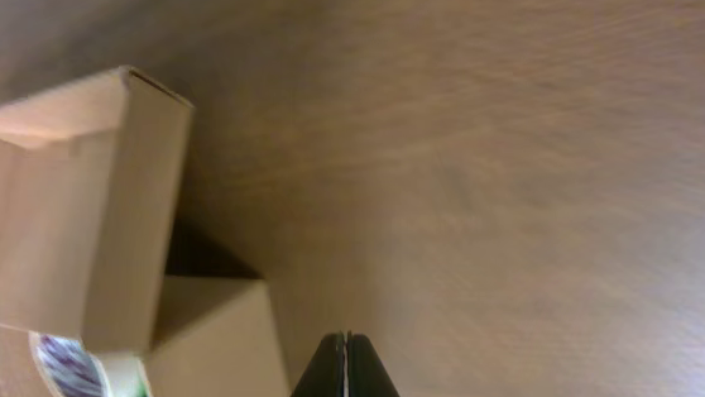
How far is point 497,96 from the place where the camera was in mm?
197

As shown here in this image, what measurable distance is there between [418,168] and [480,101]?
0.152 ft

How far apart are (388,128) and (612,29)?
0.355 feet

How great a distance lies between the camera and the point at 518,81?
191 millimetres

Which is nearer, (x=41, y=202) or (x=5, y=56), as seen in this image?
(x=41, y=202)

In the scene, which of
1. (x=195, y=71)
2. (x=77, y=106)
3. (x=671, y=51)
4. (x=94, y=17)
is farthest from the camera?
(x=94, y=17)

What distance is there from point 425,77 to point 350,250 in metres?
0.110

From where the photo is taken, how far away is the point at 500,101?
0.197m

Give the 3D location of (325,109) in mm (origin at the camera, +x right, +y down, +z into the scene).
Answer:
(-16, -52, 238)

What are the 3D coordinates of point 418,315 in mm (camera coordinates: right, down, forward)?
(39, 69, 243)

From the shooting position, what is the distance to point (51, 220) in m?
0.263

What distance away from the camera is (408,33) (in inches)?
8.19

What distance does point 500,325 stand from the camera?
223mm

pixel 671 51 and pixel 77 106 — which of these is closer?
pixel 671 51

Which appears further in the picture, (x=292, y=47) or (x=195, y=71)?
(x=195, y=71)

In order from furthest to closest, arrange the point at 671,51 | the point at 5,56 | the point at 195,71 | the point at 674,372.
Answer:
the point at 5,56 > the point at 195,71 > the point at 674,372 > the point at 671,51

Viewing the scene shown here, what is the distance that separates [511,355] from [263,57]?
0.223 m

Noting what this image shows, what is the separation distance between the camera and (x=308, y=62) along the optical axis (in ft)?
0.774

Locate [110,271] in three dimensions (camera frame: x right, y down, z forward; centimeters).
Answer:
(-11.0, 3.3, 18.3)

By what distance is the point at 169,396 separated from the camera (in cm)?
21.7

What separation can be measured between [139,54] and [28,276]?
16.7 cm

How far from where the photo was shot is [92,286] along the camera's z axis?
177 mm

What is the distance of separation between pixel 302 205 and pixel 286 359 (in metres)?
0.122
